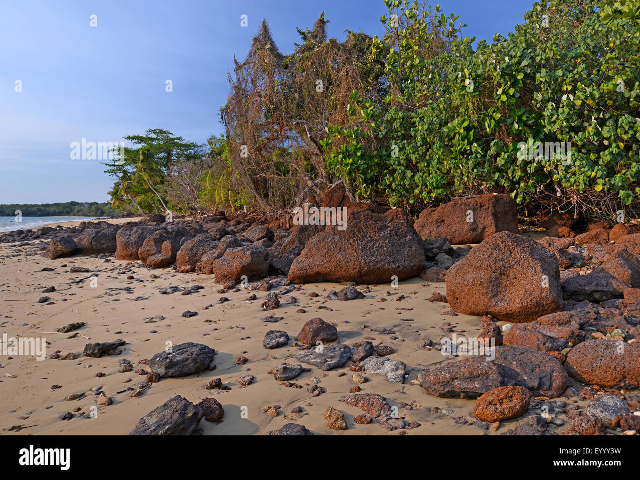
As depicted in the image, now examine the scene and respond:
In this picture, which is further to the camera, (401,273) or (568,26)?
(568,26)

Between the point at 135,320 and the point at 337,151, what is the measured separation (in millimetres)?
6823

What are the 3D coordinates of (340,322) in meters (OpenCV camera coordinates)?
(0.22, 0.88, 4.38)

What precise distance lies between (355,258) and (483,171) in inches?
164

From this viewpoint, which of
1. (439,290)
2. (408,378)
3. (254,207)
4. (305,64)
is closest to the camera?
(408,378)

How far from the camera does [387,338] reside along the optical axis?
3.85 metres

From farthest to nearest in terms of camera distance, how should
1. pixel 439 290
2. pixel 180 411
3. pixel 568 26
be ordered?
1. pixel 568 26
2. pixel 439 290
3. pixel 180 411

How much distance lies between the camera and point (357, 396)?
276cm

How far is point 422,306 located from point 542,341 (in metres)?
1.64

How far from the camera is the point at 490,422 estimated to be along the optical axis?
2.46 meters

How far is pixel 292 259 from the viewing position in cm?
696

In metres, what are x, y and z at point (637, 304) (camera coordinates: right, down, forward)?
(3.14, 0.64, 4.03)

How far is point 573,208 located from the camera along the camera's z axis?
8656 millimetres

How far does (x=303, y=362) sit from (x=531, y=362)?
1.74 m

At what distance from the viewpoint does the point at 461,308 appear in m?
4.41

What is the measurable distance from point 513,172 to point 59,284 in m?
8.84

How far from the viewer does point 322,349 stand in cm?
357

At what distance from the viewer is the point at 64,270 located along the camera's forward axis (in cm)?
892

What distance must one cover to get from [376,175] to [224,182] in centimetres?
986

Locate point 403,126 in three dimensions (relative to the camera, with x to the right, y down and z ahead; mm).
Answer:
(1985, -2724, 9742)

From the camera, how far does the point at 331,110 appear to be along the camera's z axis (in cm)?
1180

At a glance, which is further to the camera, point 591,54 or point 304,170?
point 304,170
